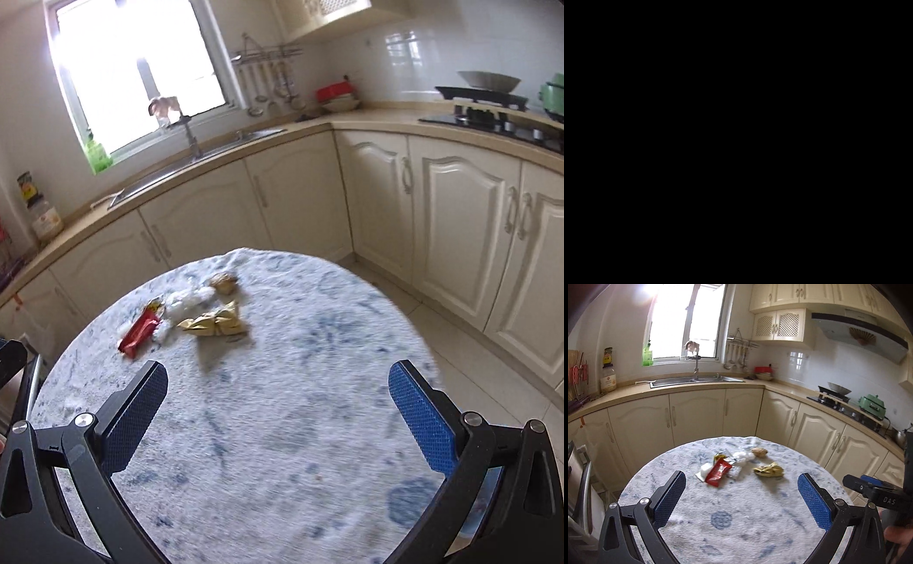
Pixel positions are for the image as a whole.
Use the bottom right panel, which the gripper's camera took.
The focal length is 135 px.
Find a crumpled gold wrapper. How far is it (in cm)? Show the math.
Location: (769, 469)
Edge pixels: (753, 469), (783, 469)
Size in pixels = 783 - 753 = 30 px
Physical size ≈ 7.5 cm
Depth = focal length * physical size / size in pixels = 135 * 7.5 / 30 = 33.8 cm
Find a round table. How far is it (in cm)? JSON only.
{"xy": [732, 519], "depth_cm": 21.2}
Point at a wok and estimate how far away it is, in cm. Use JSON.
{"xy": [840, 388], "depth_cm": 84.7}
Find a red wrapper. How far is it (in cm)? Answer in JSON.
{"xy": [718, 471], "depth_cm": 29.9}
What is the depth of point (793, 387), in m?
1.516
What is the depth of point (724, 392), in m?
1.012
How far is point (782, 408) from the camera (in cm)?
114.8
